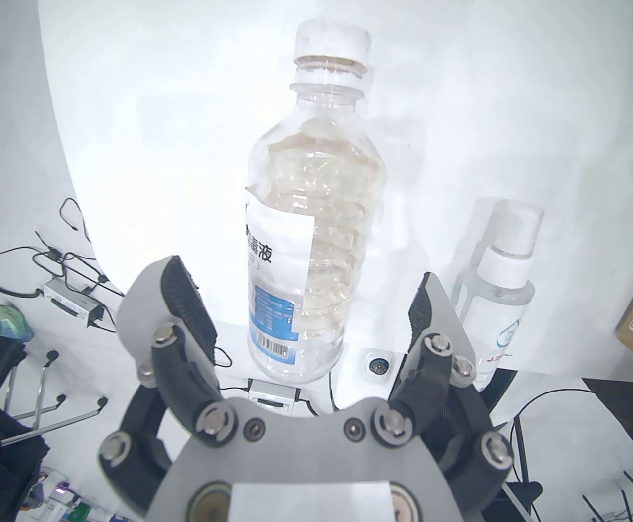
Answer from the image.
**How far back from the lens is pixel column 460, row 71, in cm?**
Approximately 11.3 cm.

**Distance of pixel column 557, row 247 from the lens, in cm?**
Approximately 15.1 cm.

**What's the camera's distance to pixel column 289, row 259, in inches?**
Approximately 3.8 in.

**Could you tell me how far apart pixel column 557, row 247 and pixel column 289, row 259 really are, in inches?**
Approximately 7.4 in.

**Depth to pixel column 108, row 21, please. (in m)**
Approximately 0.115 m.

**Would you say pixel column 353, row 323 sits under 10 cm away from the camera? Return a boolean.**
False

